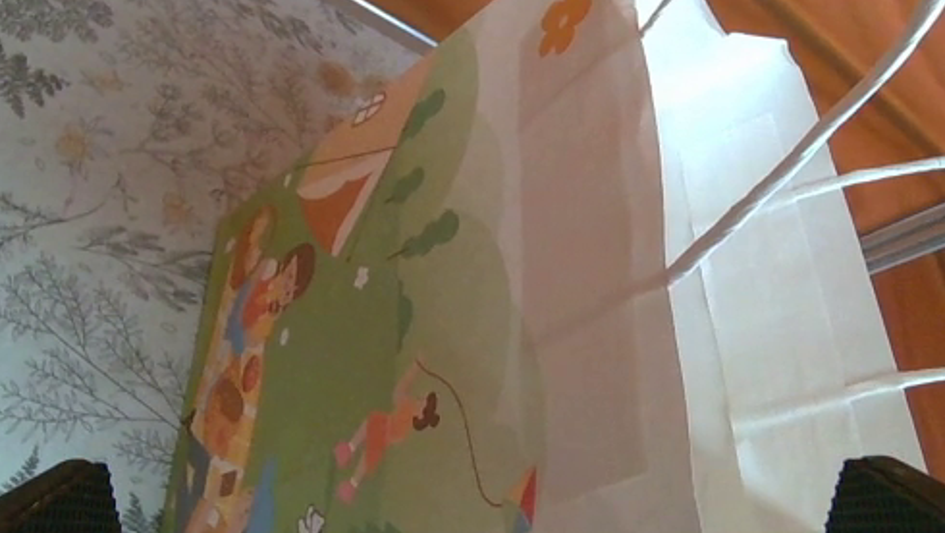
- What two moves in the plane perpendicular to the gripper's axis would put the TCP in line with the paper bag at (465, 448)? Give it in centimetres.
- The gripper should go 0.1cm left and 6.4cm down.
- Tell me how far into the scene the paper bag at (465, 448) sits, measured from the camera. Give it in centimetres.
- Maybe 19.5cm.
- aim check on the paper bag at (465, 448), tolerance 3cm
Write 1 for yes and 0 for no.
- 0
